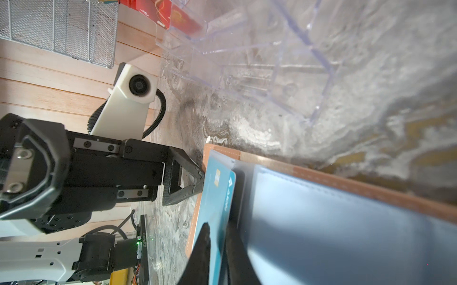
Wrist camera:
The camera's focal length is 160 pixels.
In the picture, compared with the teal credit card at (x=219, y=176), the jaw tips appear lower.
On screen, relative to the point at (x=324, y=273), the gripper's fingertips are higher.
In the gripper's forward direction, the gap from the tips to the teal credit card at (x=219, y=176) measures 2.5 cm.
